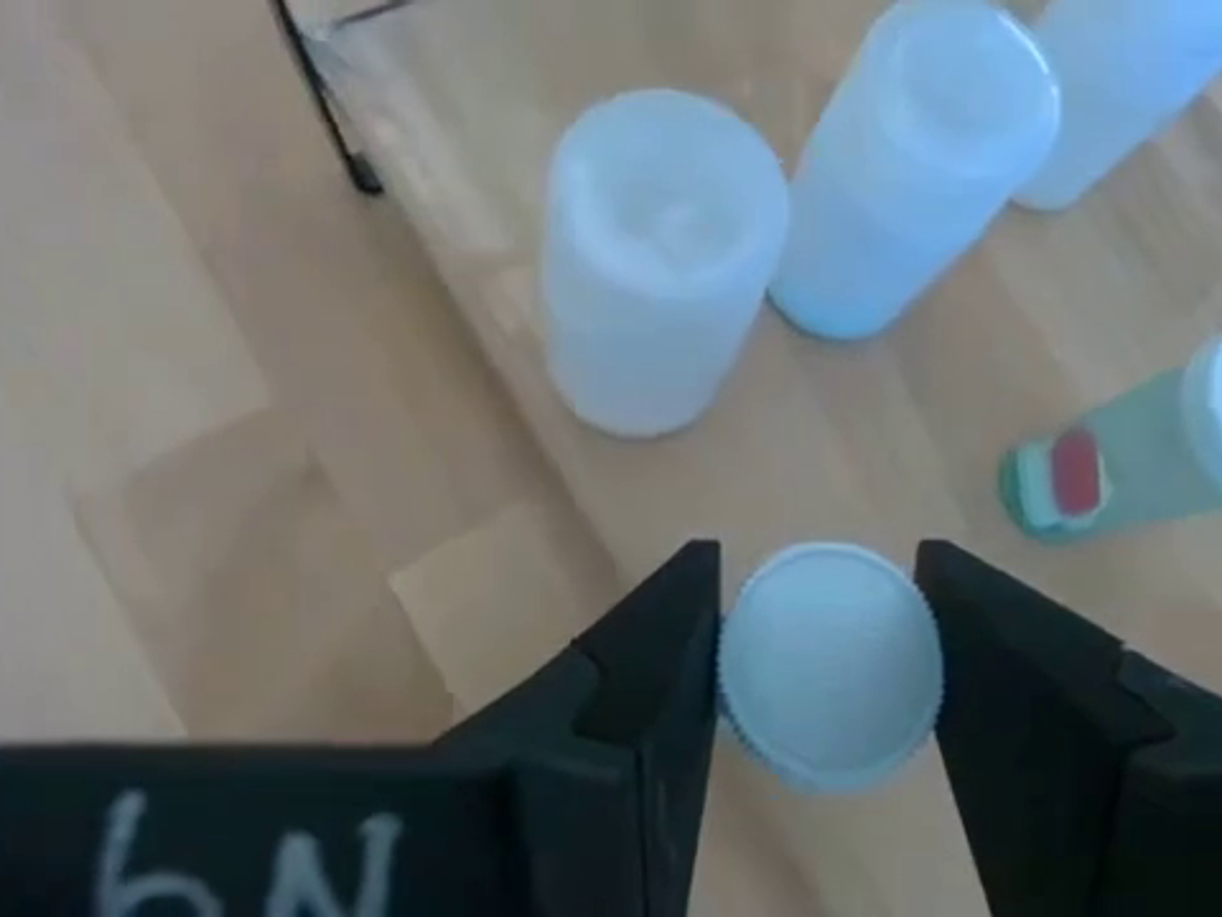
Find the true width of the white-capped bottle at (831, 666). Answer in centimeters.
2.5 centimeters

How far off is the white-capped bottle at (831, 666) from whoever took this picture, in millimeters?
92 millimeters

